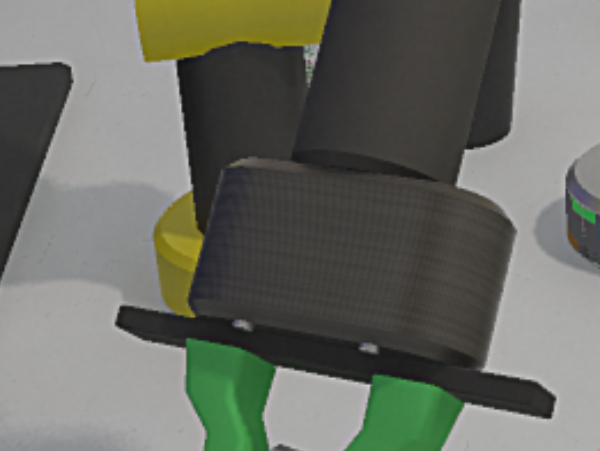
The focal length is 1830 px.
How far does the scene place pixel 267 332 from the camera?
0.450m

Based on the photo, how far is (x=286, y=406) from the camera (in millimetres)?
741

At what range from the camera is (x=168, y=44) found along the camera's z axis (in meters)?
0.737

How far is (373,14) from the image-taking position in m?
0.449

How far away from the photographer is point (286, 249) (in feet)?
1.449

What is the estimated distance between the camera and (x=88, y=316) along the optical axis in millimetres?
816

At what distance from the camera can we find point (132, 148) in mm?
962
